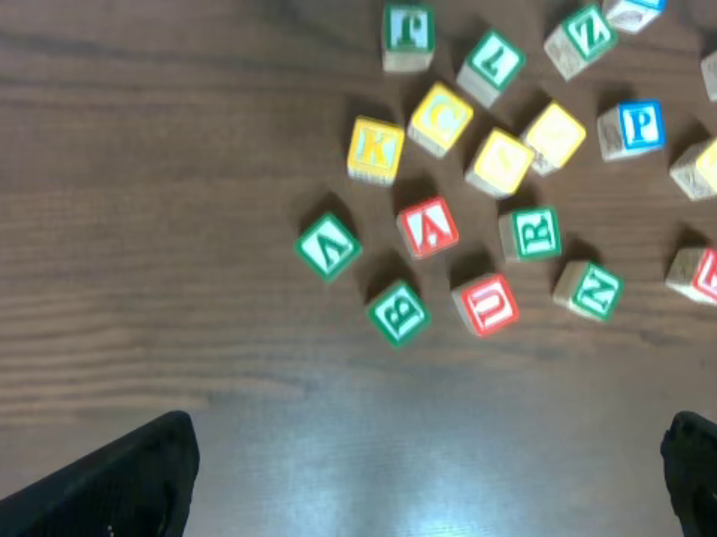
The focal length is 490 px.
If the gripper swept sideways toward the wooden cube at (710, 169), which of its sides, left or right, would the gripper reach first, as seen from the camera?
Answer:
left
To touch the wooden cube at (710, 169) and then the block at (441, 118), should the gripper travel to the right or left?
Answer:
left
